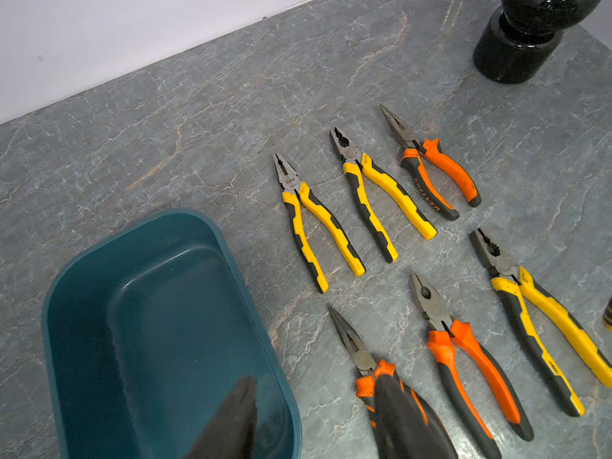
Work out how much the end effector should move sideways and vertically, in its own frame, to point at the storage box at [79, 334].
It's 21.3 cm left and 10.0 cm down.
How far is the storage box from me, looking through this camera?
About 25.1 cm.
